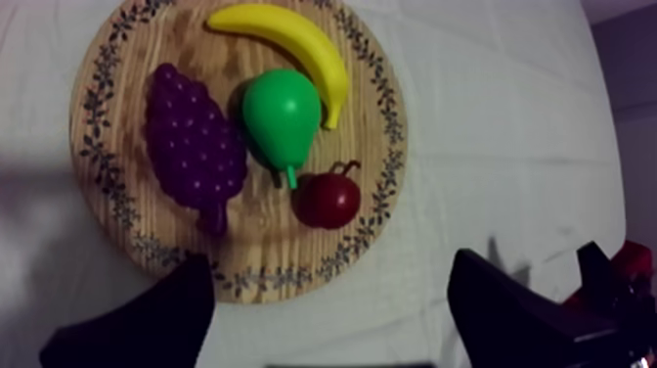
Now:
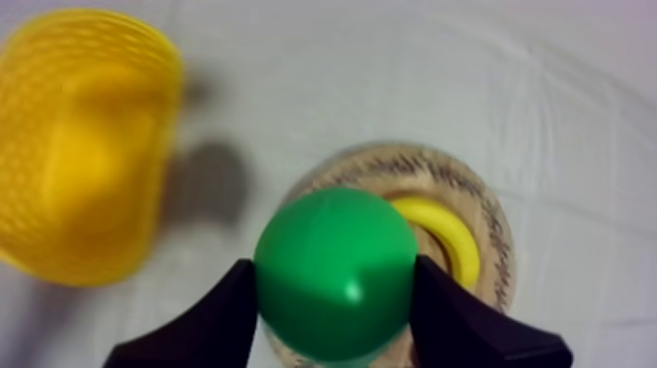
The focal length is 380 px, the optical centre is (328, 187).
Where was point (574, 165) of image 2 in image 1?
out of view
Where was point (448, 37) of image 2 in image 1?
out of view
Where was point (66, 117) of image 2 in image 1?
out of view
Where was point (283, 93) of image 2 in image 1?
out of view
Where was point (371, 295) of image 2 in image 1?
moved
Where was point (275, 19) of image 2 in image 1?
out of view
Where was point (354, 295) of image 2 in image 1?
moved
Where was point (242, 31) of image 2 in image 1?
out of view
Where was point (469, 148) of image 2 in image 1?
out of view
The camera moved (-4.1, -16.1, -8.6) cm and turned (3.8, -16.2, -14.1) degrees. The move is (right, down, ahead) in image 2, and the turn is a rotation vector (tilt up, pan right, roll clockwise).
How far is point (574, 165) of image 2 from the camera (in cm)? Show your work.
Same point in image 1: out of view, so can't triangulate
Estimated depth ≈ 50.9 cm
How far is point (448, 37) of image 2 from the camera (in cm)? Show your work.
Same point in image 1: out of view, so can't triangulate
Estimated depth ≈ 45.5 cm
